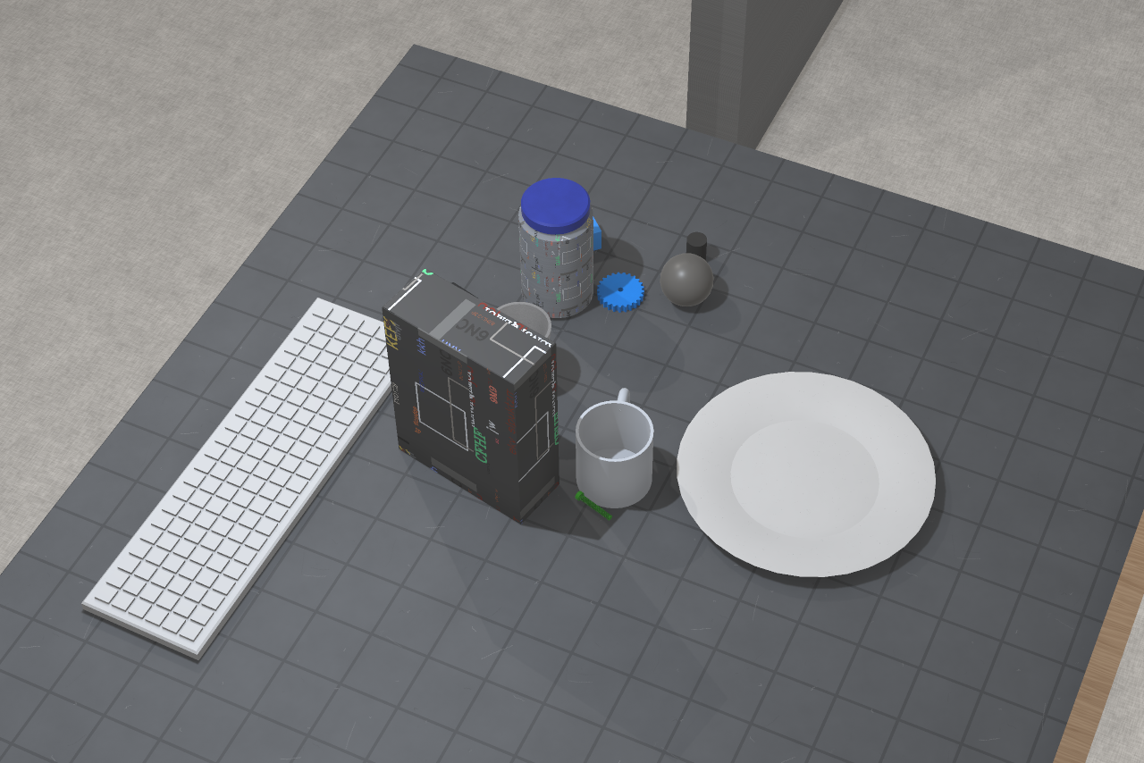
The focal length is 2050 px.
Input: Give me the depth of the ball at (686, 280).
Output: Around 214 cm
Input: I want to know how far the gear at (620, 292) is from the camera.
Output: Around 219 cm
Input: From the camera, how far is the spot at pixel (548, 373)?
Output: Around 189 cm
